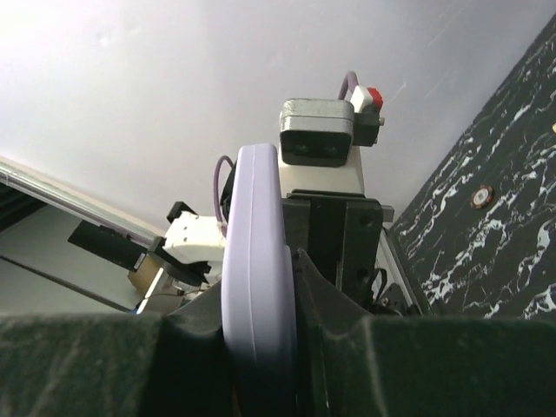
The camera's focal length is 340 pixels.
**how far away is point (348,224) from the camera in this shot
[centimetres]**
Its depth is about 20.2 cm.

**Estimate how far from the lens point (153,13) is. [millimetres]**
Maybe 660 mm.

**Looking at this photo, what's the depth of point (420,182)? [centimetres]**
I'd say 72.7 cm.

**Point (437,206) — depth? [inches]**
24.6 in.

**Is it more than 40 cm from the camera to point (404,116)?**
yes

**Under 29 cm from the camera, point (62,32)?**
no

